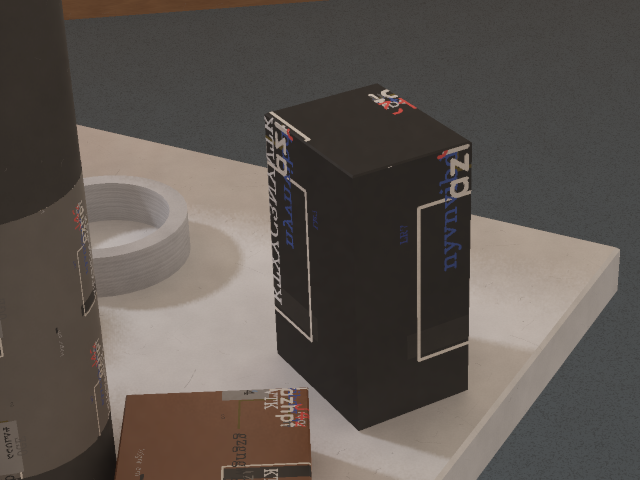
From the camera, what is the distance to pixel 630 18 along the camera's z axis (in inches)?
139.28

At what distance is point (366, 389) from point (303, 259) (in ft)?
0.216

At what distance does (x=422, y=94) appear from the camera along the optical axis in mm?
3210

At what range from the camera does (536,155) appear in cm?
295.0

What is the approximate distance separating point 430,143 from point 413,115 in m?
0.030

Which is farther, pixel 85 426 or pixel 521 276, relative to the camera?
pixel 521 276

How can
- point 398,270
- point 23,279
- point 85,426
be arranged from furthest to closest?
point 398,270 > point 85,426 > point 23,279

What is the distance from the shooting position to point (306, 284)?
2.367ft

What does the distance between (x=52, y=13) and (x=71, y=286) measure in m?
0.110

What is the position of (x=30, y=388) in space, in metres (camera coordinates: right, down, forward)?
(-0.113, 0.058, 0.612)

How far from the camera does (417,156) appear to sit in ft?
2.187

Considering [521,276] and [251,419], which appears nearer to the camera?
[251,419]

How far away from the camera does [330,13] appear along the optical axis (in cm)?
362.5

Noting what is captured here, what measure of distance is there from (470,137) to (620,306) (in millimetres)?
656

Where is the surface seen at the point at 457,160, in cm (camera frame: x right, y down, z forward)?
(6.0, -3.4, 67.8)

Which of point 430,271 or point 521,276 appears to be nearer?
point 430,271

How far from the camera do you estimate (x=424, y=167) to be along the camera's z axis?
0.670 metres

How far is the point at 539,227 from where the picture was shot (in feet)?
8.881

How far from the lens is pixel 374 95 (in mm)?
723

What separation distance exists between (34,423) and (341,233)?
0.505ft

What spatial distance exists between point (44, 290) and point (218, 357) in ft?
0.618

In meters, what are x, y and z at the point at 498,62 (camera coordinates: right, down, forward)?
(0.381, -0.379, 3.342)

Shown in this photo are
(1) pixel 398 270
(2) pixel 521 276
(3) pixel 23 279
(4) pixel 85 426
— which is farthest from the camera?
(2) pixel 521 276
